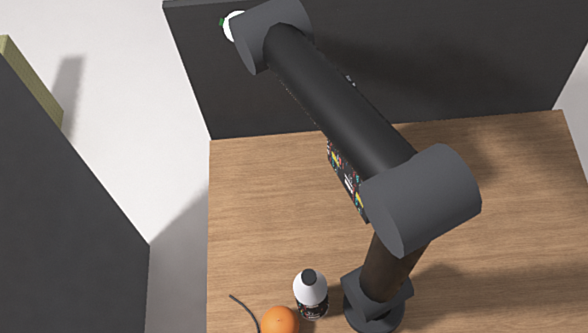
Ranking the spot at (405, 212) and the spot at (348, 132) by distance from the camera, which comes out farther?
the spot at (348, 132)

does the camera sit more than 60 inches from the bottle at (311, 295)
nope

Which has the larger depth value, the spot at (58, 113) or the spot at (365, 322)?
the spot at (58, 113)

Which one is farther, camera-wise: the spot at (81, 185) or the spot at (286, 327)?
the spot at (81, 185)

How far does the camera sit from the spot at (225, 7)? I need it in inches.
46.2 inches

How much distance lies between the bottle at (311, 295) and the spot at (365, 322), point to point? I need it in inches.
4.5 inches

